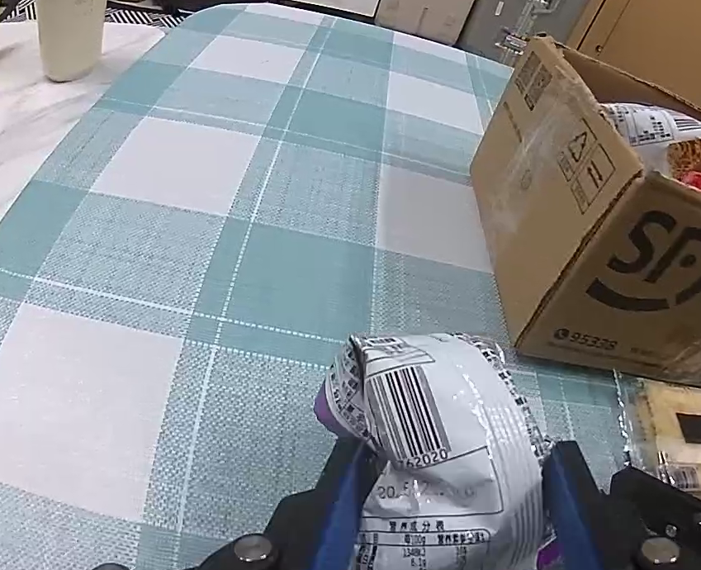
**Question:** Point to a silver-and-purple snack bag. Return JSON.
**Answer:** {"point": [438, 463]}

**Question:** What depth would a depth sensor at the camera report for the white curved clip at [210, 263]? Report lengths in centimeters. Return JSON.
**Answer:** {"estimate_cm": null}

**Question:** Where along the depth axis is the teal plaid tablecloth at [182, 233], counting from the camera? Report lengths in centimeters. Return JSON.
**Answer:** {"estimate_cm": 27.4}

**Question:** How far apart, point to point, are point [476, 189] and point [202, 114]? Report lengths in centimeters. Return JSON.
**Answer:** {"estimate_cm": 21.9}

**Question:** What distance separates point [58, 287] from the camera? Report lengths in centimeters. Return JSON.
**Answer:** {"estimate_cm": 22.9}

